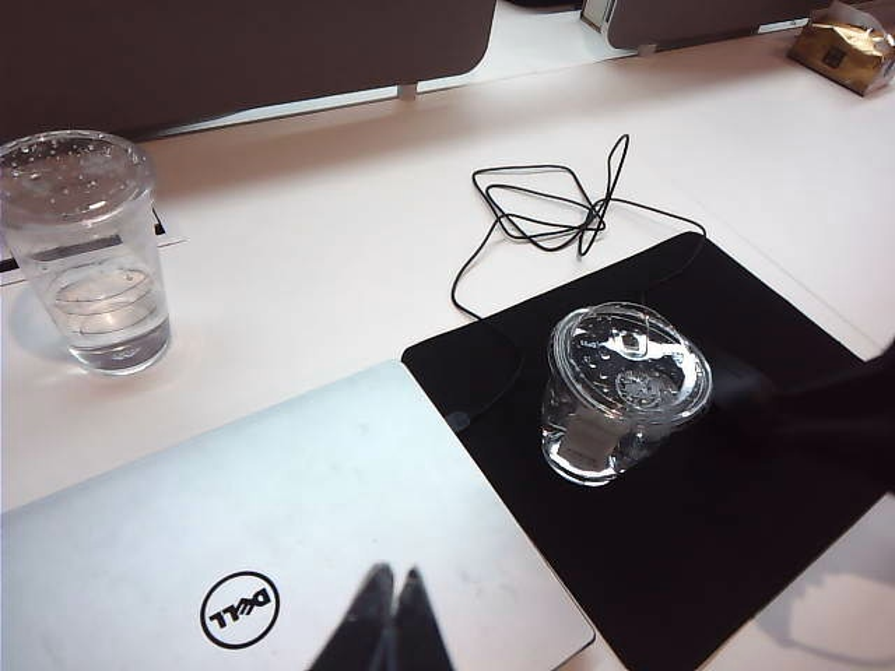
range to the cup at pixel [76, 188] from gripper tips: 35.7cm
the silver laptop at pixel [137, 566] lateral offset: left by 16.9cm
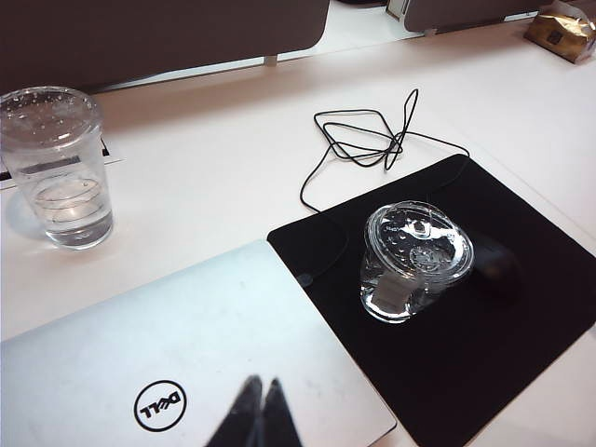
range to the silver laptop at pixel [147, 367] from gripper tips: 30.7cm
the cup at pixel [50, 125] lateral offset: left by 20.9cm
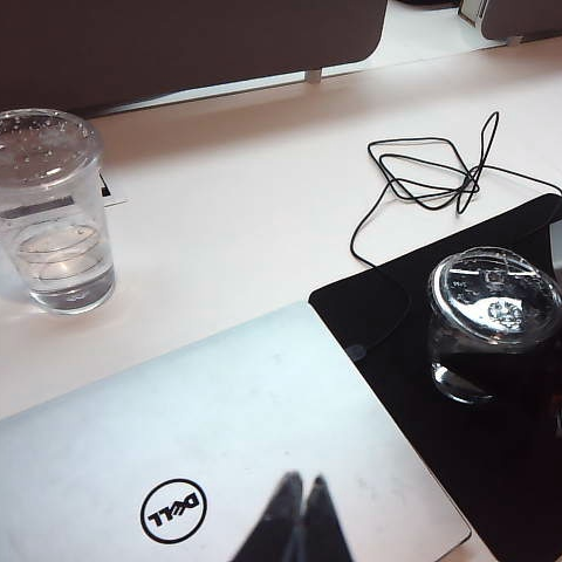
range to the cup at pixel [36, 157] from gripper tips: 35.7cm
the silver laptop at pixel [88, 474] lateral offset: left by 16.9cm
